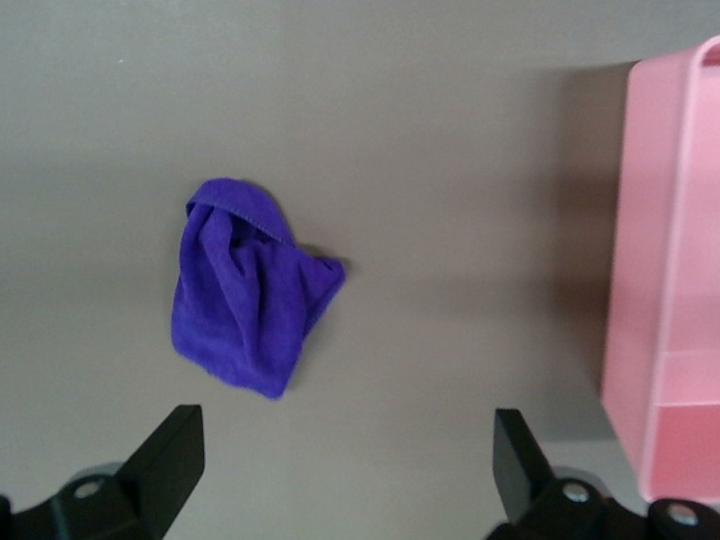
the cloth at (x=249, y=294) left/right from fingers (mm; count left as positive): +88
